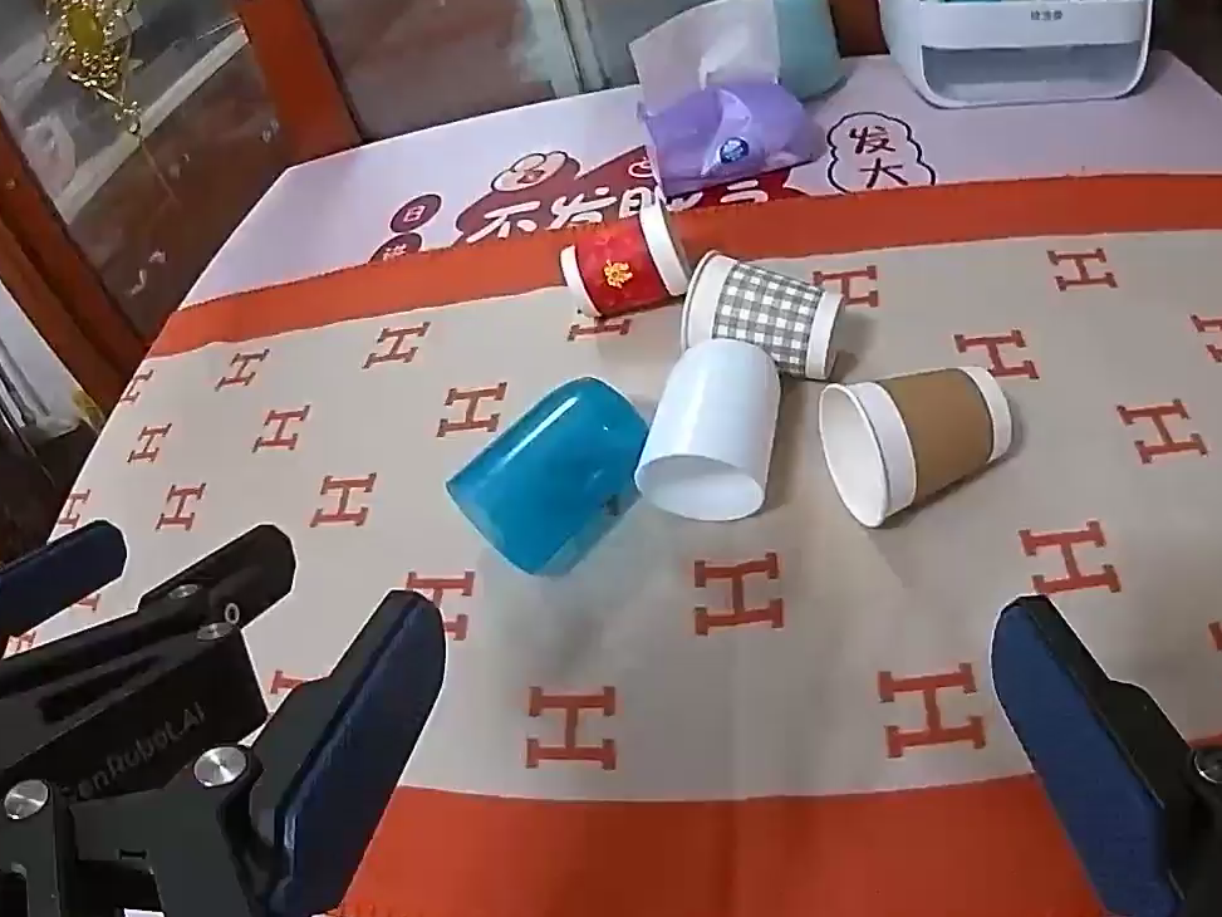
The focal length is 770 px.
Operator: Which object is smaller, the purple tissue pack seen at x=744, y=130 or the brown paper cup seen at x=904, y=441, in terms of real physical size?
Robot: the brown paper cup
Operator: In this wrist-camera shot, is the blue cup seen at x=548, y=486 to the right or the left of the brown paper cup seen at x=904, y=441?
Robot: left
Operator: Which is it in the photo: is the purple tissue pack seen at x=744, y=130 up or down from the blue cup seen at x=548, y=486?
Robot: up
